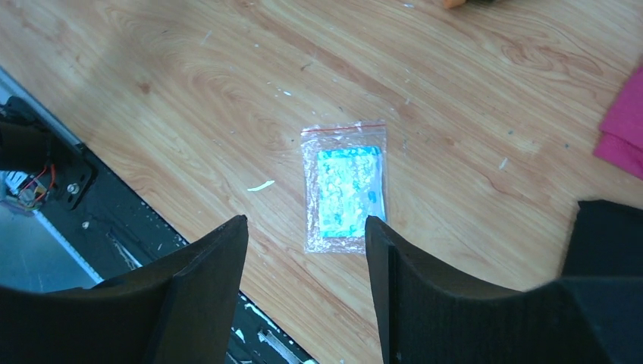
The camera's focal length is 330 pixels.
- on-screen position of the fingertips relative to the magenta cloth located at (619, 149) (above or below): below
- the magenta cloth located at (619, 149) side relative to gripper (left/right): right
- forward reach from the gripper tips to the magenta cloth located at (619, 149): 0.108 m
